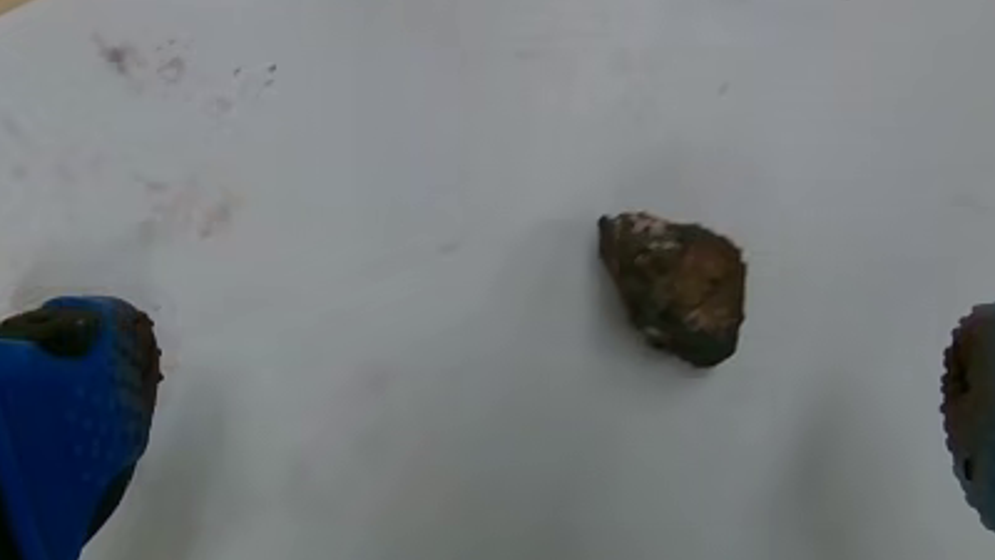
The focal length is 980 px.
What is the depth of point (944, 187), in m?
0.16
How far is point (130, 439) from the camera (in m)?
0.11
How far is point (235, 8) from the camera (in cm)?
14.6
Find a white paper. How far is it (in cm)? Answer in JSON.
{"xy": [414, 553], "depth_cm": 16.7}
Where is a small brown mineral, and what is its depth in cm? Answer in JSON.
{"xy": [672, 284], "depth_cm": 13.9}
